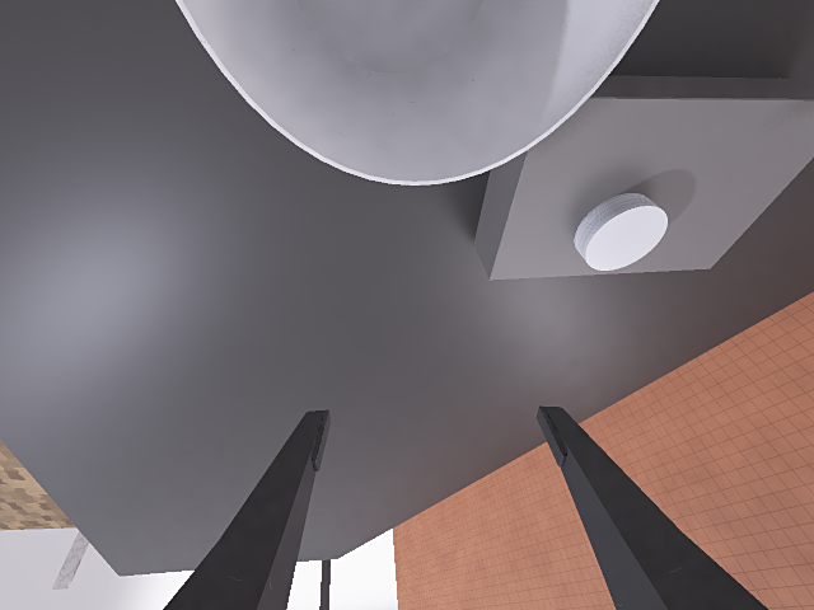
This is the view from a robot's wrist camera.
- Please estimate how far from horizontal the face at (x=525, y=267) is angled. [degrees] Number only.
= 0
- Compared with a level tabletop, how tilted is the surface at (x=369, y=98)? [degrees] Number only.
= 85
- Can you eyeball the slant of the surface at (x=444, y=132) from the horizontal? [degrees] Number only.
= 88
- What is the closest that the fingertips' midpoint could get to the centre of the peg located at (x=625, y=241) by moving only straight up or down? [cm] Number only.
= 11
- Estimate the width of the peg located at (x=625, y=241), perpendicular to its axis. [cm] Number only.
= 4
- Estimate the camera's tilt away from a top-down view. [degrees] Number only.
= 47
